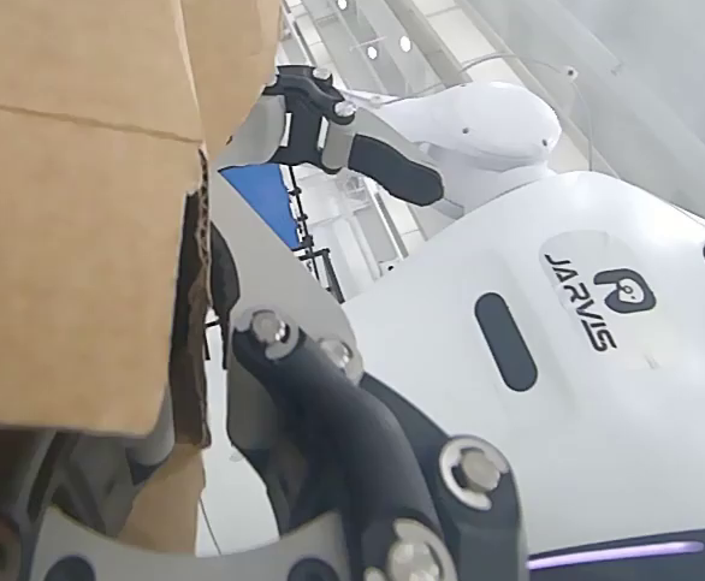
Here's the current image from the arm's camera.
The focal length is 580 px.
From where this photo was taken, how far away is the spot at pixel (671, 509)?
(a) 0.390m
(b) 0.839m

(a) 0.390m

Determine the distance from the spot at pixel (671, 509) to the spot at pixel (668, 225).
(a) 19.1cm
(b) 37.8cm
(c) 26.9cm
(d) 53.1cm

(a) 19.1cm

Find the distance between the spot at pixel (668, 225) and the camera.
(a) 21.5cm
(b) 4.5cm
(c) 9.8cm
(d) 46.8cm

(d) 46.8cm

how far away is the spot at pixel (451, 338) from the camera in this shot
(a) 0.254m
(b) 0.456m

(b) 0.456m

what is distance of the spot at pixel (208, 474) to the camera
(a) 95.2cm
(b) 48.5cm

(b) 48.5cm

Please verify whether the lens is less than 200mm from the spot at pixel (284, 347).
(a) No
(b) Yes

(b) Yes

